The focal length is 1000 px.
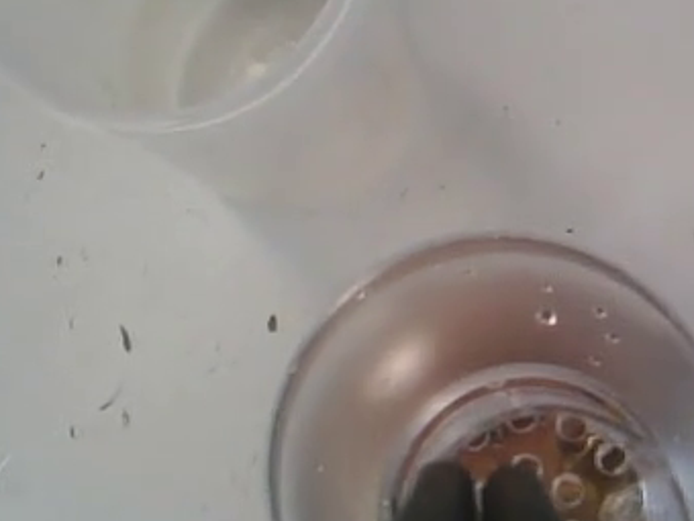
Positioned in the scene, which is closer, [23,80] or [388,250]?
[23,80]

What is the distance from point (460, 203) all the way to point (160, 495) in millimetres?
146

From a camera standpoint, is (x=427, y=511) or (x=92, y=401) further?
(x=92, y=401)

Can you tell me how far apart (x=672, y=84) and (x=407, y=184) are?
0.100m

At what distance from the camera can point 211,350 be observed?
0.362 m

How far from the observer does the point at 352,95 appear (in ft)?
0.994

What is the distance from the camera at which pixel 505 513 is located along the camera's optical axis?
0.102 meters

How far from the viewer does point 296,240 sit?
36.3 cm

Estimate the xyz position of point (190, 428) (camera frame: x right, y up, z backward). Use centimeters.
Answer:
(-5.4, -5.9, -35.9)

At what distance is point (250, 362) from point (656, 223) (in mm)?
150

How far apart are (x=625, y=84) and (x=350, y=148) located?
0.101 m

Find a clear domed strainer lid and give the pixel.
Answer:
[427, 334]

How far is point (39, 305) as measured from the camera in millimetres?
377

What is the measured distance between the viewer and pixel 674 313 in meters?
0.331

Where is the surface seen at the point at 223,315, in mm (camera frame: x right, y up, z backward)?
(-43, -20, -364)

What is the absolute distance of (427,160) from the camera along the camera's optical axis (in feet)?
1.178

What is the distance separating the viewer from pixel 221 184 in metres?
0.336

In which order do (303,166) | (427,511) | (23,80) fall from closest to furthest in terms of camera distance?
(427,511), (23,80), (303,166)
